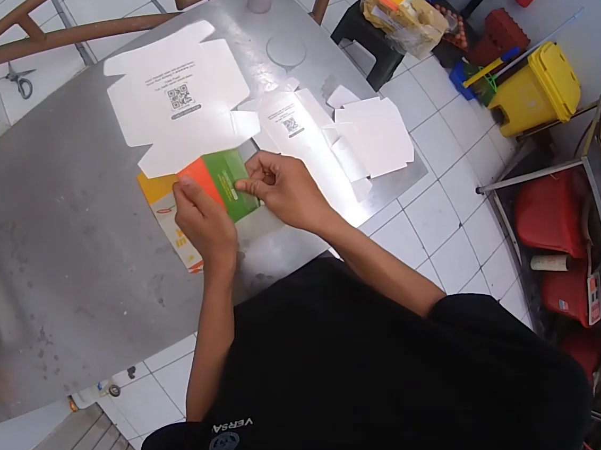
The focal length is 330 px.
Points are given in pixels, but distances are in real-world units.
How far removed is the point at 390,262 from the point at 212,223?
0.759 feet

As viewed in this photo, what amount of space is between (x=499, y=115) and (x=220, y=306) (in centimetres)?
222.1

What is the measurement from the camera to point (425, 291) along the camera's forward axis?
0.406 m

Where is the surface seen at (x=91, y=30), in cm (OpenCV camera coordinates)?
(-47.1, -47.5, 55.6)

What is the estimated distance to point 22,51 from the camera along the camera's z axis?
453 millimetres

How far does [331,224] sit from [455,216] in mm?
1610

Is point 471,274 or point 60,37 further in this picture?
point 471,274

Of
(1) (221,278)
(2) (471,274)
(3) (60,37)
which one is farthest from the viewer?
(2) (471,274)

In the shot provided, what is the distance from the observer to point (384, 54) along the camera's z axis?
1.237 m

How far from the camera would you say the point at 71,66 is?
644mm

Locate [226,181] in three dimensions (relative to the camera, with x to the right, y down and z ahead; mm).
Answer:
(-97, -58, 421)

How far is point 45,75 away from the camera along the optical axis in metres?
0.611

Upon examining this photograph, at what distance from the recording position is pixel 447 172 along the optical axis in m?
1.742

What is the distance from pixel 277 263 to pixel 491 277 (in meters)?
1.713

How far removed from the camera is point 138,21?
2.097ft

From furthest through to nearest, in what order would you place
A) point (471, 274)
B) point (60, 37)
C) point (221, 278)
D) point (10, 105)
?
1. point (471, 274)
2. point (10, 105)
3. point (60, 37)
4. point (221, 278)

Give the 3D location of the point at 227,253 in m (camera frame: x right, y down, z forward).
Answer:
(-0.094, 0.038, 0.415)

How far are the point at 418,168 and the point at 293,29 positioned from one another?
1.558 feet

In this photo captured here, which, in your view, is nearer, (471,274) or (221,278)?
(221,278)

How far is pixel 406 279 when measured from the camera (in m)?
0.403

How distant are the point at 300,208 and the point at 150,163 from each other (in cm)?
20.0

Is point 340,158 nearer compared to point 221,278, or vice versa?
point 221,278

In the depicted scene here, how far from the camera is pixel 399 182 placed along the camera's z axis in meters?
0.761
